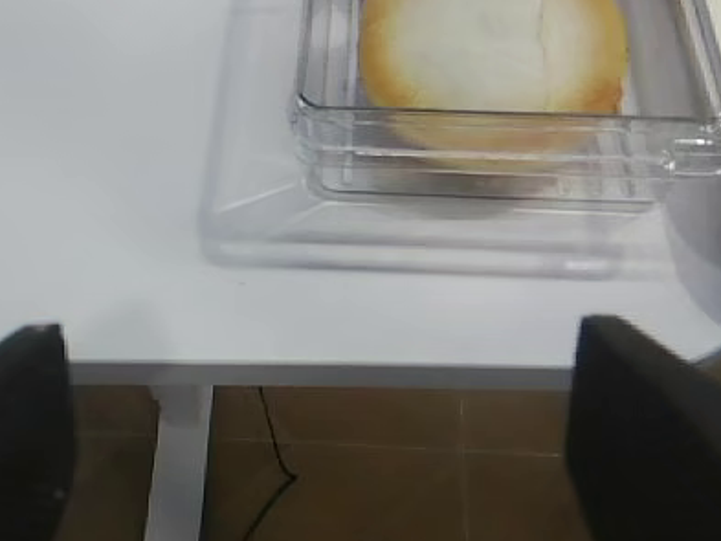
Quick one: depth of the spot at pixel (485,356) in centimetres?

28.9 cm

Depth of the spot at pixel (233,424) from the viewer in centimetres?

117.3 cm

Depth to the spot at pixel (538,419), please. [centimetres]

119.4 cm

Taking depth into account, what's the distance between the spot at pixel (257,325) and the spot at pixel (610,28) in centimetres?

16.0 cm

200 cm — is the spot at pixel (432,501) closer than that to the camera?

yes

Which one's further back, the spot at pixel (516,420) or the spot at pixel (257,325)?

the spot at pixel (516,420)

